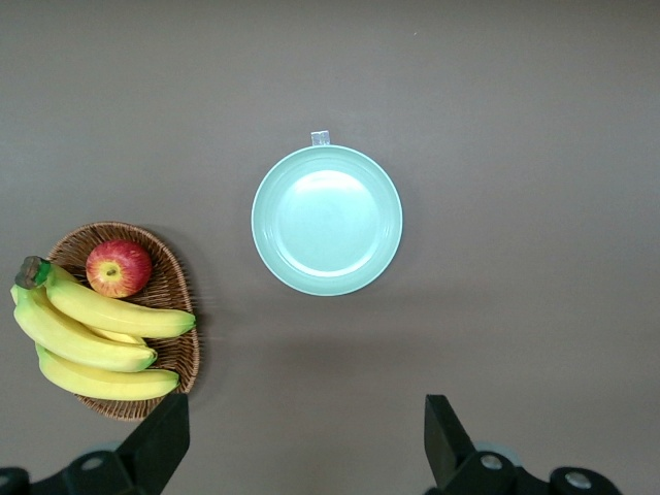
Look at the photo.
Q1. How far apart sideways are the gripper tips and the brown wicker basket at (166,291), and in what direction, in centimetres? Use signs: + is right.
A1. -22.1

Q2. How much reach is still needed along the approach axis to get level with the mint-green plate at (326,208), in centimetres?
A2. 38.6

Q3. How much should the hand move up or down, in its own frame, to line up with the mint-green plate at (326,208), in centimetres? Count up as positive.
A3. 8.7

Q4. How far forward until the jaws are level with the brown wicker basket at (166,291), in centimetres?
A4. 38.6

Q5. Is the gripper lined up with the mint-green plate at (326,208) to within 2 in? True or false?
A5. False

